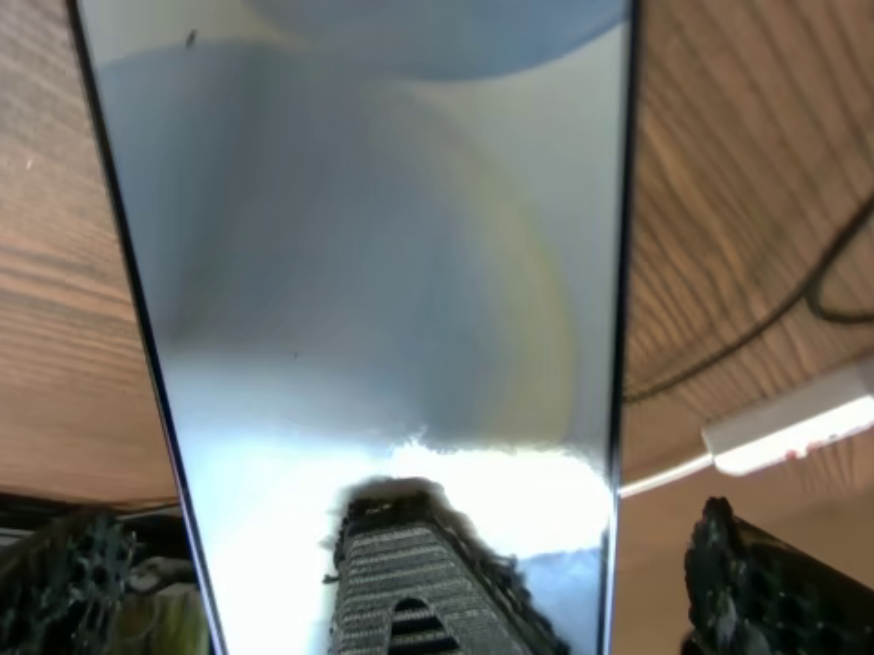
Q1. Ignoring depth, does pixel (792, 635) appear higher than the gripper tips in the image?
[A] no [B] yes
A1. [A] no

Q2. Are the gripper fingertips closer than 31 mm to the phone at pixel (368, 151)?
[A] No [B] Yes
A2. [A] No

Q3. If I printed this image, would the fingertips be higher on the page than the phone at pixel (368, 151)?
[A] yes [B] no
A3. [B] no

